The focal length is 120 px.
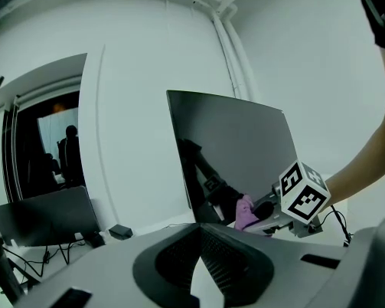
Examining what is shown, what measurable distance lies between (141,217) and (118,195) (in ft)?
0.548

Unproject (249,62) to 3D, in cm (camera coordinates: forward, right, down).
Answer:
(99.0, 57.8, -100.0)

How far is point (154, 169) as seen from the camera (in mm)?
618

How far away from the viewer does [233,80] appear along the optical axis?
942 millimetres

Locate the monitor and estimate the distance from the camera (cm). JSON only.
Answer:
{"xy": [234, 146], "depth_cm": 32.5}

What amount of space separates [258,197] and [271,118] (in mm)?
369

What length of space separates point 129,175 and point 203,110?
0.492 metres

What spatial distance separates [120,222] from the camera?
499 millimetres

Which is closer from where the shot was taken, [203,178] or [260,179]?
[203,178]

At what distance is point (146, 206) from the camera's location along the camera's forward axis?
0.570 m

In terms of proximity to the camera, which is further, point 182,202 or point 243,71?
point 243,71

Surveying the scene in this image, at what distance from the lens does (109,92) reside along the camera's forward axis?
0.555 m

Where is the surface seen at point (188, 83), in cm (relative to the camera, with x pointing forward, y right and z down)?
(76.9, -3.9, -50.0)

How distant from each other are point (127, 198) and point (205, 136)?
0.522 m

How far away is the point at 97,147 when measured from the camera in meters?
0.501

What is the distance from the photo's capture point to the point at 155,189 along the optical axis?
0.604 m

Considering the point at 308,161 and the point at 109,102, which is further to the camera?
the point at 308,161

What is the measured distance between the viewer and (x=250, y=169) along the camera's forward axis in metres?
0.326

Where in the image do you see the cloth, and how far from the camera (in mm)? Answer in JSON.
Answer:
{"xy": [246, 215], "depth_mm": 231}
